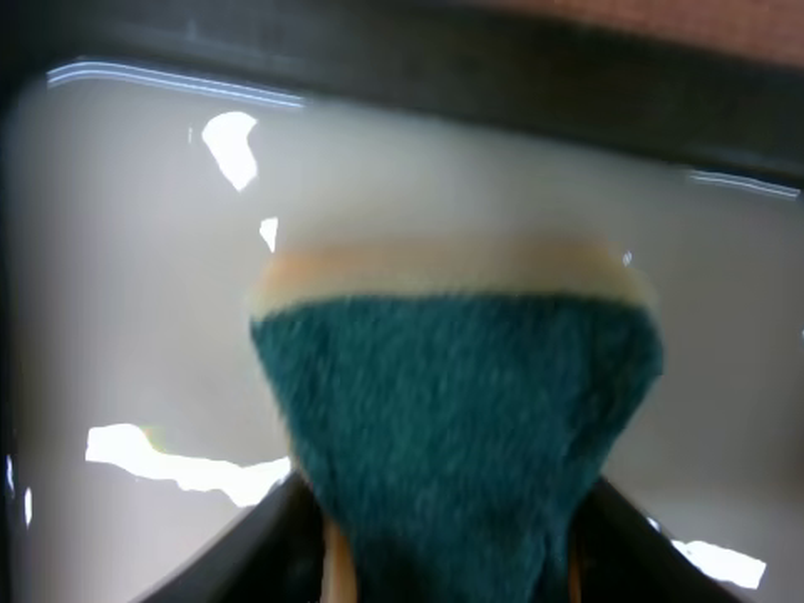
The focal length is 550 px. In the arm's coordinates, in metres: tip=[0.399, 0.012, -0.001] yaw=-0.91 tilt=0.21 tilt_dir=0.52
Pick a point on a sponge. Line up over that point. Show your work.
Sponge: at (459, 352)
Spot straight below the gripper: (442, 494)
Offset right in the image: about 0.001 m
Offset up in the image: about 0.031 m
Image right, in the arm's axes = (cos(yaw), sin(yaw)) = (cos(-0.91), sin(-0.91)) = (0.614, -0.790)
Image up, in the arm's axes = (-sin(yaw), cos(yaw)) = (0.790, 0.614)
Move = offset right * image right + offset up * image up = 0.001 * (0.614, -0.790) + 0.031 * (0.790, 0.614) = (0.025, 0.018) m
New position = tip + move = (0.399, 0.012) + (0.025, 0.018) = (0.424, 0.030) m
Distance to move = sqrt(0.025^2 + 0.018^2) = 0.031 m
Lined up to begin with (within 0.02 m)? 0.031 >= 0.02, so no
